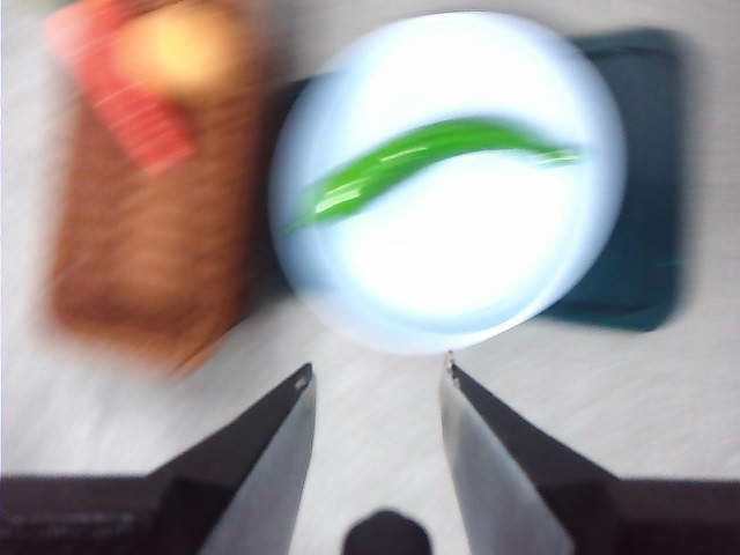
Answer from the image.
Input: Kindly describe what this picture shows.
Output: The blurred image shows an open gripper facing a green chili pepper on a round white plate, which overlaps a dark teal rectangular item, with a brown basket containing red and yellow items to the left, all on a light grey surface.
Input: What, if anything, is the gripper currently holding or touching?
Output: The gripper is not holding anything.
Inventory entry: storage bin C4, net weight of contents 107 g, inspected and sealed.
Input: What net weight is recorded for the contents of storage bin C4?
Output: The recorded net weight is 107 g.
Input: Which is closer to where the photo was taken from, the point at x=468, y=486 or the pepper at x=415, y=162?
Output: The point at x=468, y=486.
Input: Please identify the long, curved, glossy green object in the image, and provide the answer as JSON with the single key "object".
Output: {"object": "chili pepper"}
